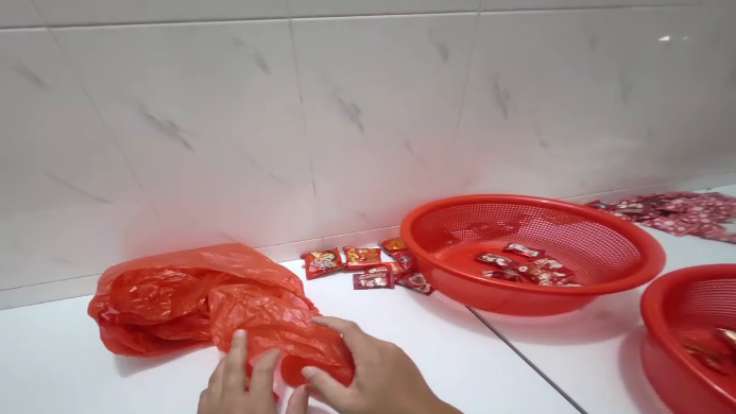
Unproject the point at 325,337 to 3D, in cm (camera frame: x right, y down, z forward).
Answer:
(-4.4, 18.0, 32.0)

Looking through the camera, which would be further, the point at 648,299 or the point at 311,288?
the point at 311,288

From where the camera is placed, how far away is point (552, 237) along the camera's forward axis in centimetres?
71.0

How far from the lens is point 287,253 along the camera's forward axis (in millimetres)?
633

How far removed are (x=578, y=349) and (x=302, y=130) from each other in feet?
1.79

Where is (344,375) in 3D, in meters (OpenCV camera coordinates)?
(-0.022, 0.224, 0.298)

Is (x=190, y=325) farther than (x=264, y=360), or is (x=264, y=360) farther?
(x=190, y=325)

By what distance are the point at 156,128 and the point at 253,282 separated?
29.8cm

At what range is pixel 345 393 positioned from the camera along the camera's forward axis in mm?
254

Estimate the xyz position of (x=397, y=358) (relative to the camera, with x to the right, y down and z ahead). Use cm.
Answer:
(2.9, 19.3, 29.4)

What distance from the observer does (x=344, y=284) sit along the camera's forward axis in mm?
554

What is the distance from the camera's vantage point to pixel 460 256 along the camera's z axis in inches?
24.25

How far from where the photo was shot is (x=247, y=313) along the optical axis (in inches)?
13.93

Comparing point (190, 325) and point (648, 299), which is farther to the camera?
point (190, 325)

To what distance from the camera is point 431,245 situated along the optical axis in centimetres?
60.3

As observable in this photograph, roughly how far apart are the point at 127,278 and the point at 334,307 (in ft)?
0.96

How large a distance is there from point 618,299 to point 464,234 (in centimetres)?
29.5

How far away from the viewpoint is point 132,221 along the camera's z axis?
515 mm

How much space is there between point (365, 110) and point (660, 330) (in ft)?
1.63

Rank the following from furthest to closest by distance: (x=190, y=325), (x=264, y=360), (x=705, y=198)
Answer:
(x=705, y=198)
(x=190, y=325)
(x=264, y=360)

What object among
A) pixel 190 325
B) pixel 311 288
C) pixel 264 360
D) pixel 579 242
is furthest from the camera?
pixel 579 242

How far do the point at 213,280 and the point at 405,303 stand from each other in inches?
12.08

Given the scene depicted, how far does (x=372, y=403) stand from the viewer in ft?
0.80
